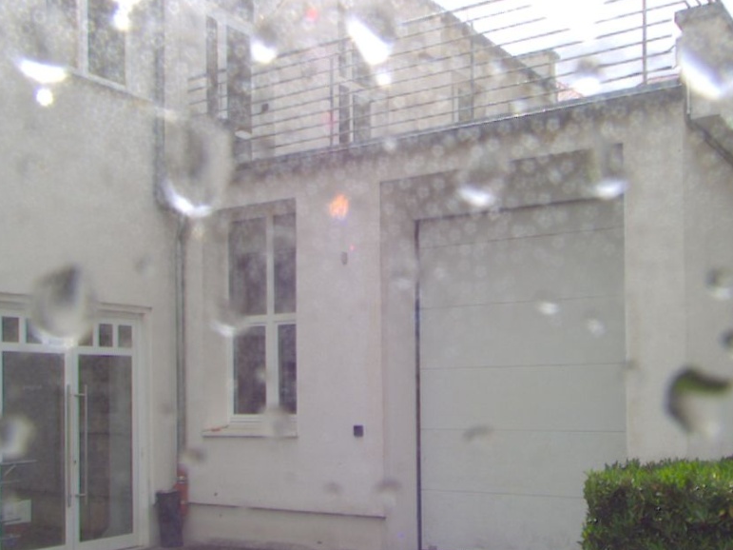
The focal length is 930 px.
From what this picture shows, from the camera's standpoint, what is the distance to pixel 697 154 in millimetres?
8072

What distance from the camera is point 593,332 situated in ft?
28.9

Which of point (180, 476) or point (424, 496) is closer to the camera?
point (424, 496)

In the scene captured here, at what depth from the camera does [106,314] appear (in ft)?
33.0

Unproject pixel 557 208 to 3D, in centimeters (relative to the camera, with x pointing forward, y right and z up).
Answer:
(911, 183, 60)

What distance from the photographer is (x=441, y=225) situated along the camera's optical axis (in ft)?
32.2

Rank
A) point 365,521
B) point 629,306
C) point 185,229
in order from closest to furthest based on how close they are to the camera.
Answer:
1. point 629,306
2. point 365,521
3. point 185,229

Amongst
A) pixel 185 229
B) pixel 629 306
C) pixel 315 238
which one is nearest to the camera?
pixel 629 306

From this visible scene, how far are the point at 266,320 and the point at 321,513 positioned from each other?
2.28m

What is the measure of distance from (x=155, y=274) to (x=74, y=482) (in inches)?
95.1

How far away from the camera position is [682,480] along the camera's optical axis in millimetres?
5646

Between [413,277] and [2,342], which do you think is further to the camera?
[413,277]

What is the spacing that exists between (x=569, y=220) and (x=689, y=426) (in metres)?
2.37

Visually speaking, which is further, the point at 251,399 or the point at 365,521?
the point at 251,399

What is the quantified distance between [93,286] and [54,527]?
3.29m

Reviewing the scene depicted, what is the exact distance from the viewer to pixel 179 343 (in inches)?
418

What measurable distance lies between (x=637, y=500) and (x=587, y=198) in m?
3.74

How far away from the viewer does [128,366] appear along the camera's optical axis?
454 inches

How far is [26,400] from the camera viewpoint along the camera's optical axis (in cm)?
1231

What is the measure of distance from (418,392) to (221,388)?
8.01 feet

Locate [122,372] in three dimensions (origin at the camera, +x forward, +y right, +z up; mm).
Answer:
(11164, -2947, -1128)

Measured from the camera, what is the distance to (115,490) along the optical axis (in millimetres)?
10829

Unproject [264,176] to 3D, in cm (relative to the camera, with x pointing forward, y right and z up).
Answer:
(1023, -110, 100)
